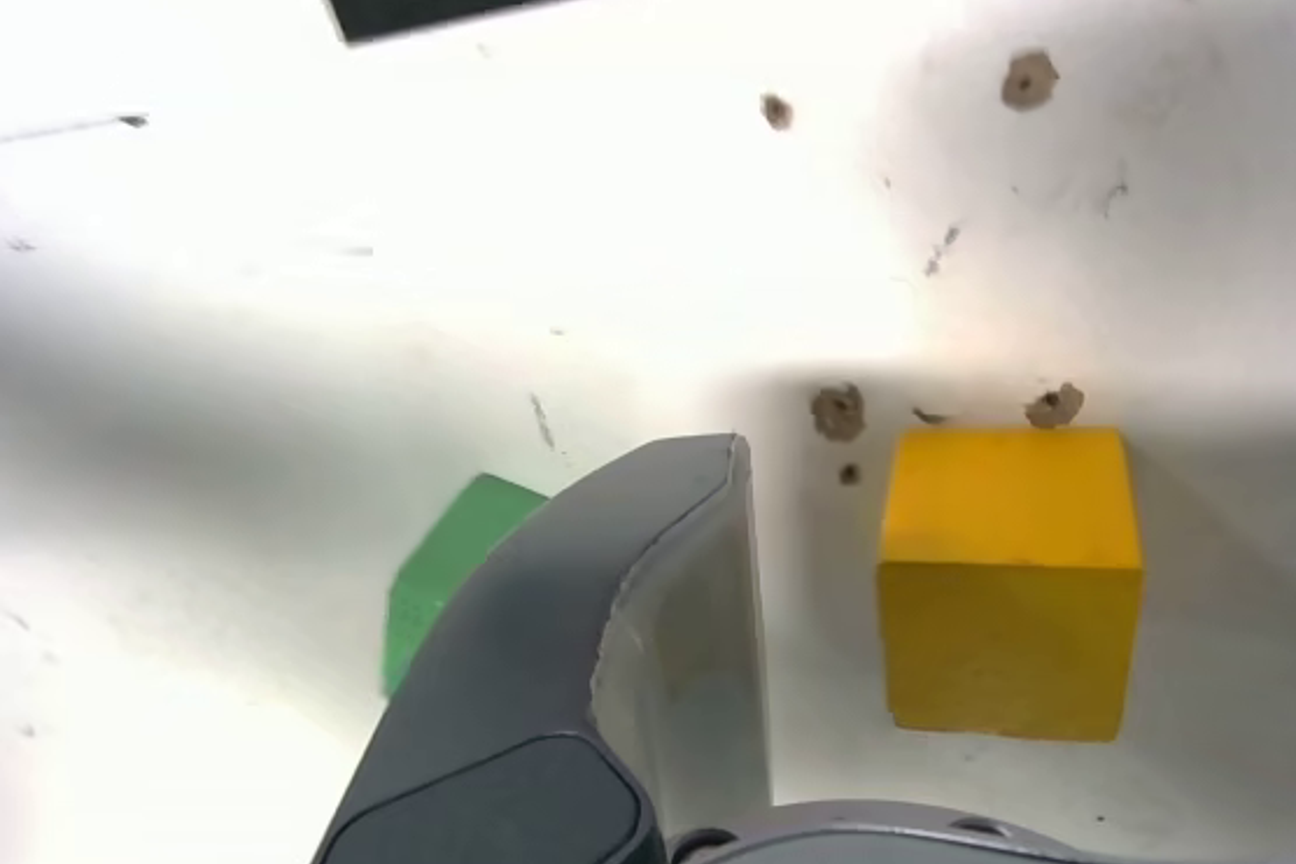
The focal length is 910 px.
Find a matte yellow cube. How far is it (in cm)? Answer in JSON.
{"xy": [1012, 567], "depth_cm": 13.6}
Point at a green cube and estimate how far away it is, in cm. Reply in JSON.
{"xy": [495, 504], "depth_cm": 20.1}
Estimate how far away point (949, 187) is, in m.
0.145
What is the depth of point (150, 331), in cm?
20.6
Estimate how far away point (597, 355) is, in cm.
18.1
